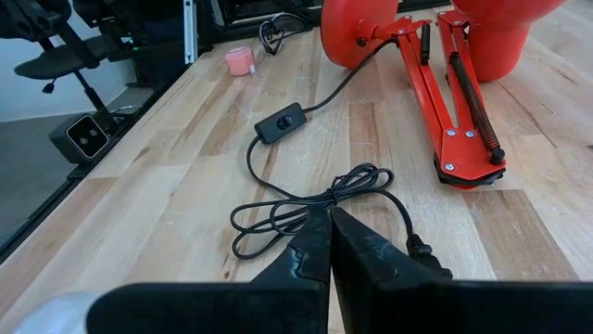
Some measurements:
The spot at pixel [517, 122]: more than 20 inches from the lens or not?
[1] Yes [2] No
[2]
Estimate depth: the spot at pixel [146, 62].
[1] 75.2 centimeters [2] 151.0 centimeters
[1]
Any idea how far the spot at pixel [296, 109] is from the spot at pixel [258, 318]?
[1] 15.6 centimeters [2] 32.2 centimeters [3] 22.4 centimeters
[2]
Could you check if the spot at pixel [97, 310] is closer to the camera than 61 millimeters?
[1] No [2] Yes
[2]
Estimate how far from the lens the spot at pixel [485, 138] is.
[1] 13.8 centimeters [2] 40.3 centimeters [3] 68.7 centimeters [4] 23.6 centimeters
[4]
